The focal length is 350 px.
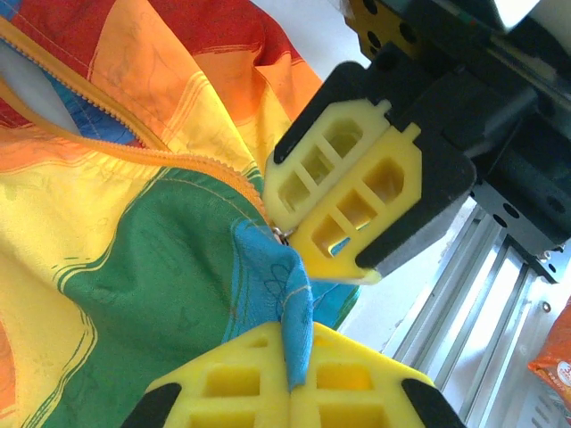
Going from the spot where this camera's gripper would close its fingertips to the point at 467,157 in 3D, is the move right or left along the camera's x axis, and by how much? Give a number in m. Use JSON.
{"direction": "right", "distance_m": 0.042}

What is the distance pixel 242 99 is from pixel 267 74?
0.092 feet

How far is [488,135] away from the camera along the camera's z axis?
8.4 centimetres

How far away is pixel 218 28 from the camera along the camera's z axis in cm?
27.7

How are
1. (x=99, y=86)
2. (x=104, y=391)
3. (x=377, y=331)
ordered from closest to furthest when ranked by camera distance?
(x=104, y=391)
(x=99, y=86)
(x=377, y=331)

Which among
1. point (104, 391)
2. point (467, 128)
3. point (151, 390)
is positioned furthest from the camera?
point (104, 391)

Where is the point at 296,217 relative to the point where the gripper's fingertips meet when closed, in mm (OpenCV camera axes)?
(2, -34, 18)

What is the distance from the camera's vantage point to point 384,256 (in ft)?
0.32

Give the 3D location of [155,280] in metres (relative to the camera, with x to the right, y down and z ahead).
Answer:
(-0.057, 0.029, 0.153)

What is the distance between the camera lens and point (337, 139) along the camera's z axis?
0.354 ft

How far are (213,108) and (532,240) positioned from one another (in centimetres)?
18.3

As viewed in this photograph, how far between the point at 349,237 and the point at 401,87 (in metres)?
0.04

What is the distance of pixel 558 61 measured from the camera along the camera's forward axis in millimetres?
85

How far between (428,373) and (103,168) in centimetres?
26.2

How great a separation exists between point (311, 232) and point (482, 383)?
260 mm

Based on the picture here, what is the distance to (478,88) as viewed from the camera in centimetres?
8.5

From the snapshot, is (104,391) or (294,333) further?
(104,391)

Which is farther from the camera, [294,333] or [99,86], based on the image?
[99,86]

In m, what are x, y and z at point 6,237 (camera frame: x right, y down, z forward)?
(-0.127, 0.011, 0.158)

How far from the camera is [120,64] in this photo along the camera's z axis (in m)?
0.21

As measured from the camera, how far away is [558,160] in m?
0.10

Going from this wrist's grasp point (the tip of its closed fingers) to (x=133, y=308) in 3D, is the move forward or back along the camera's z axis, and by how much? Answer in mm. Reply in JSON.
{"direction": "forward", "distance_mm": 56}

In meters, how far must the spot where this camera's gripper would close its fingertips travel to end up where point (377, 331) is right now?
0.18

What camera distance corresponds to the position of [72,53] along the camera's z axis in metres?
0.21

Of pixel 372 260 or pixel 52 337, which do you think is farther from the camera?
pixel 52 337

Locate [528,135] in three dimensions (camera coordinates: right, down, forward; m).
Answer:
(0.071, -0.023, 0.101)

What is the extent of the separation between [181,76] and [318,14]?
19.5 cm
